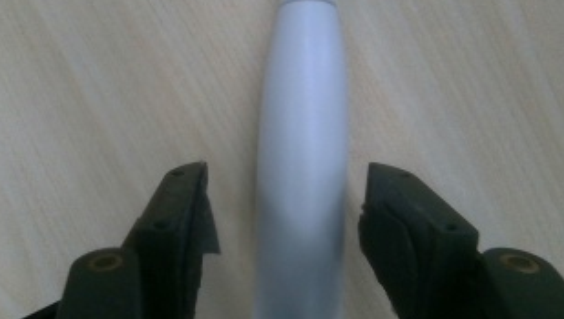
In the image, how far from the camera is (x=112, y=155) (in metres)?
0.124

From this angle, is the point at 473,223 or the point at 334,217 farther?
the point at 473,223

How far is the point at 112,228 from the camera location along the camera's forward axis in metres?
0.124

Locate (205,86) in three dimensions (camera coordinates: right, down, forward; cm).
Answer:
(-2.5, -2.3, 12.6)

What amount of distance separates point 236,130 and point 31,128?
2.61 inches

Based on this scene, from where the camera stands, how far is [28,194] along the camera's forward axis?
0.122 meters

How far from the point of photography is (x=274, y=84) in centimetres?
11.5

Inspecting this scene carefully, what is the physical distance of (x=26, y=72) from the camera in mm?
121

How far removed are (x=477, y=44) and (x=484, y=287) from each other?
92mm

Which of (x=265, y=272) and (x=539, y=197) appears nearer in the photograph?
(x=265, y=272)

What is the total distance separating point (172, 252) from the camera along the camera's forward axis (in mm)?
67

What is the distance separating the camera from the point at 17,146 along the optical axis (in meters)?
0.121

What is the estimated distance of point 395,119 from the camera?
0.131 m

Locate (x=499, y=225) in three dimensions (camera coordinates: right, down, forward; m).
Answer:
(0.070, 0.021, 0.134)

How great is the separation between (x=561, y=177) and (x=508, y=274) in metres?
0.089

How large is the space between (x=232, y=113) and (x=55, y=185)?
0.062 meters

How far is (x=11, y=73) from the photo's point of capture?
0.121 meters

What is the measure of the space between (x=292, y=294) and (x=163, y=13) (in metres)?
0.094

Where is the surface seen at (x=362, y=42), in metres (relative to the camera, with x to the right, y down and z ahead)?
(0.025, -0.037, 0.129)

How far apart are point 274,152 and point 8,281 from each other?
0.320ft
